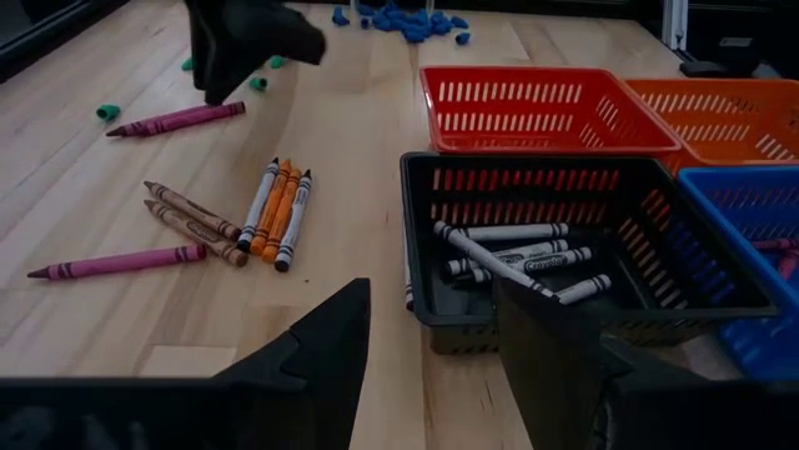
To bring the black basket at (683, 289) to the red plastic basket at (519, 110), should the robot move it toward the left or the right side of the image? Format: JSON
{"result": "left"}
Which way must the pale grey crayon at (537, 230) move to be centred horizontally in the photo, right or left? Format: JSON
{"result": "left"}
Using the black basket at (683, 289) as the anchor, which vertical direction in the image is the orange crayon at (284, 208)? Answer up or down. Format: JSON
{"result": "up"}
